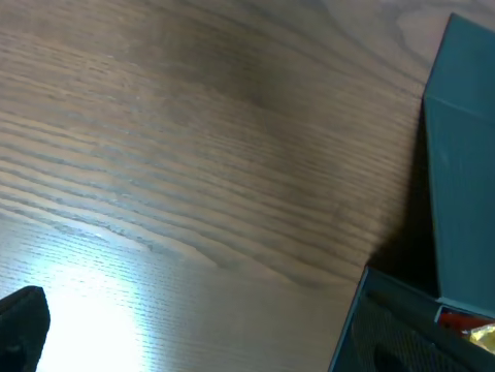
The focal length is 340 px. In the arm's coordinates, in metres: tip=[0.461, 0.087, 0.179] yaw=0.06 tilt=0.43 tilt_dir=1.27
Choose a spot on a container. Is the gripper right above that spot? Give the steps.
Container: pixel (474, 155)
Going straight down, the gripper lands at: (162, 213)
Offset right in the image ≈ 0.277 m
Offset up in the image ≈ 0.052 m
Image right, in the arm's axes = (cos(yaw), sin(yaw)) = (cos(0.06), sin(0.06)) = (0.998, 0.060)
Image up, in the arm's axes = (-sin(yaw), cos(yaw)) = (-0.060, 0.998)
Move = offset right × image right + offset up × image up = 0.277 × (0.998, 0.060) + 0.052 × (-0.060, 0.998) = (0.273, 0.069) m
Target = tip + move = (0.461, 0.087) + (0.273, 0.069) = (0.734, 0.156) m
Length of the move = √(0.273² + 0.069²) = 0.282 m
Lined up (within 0.02 m)? 0.282 ≥ 0.02, so no
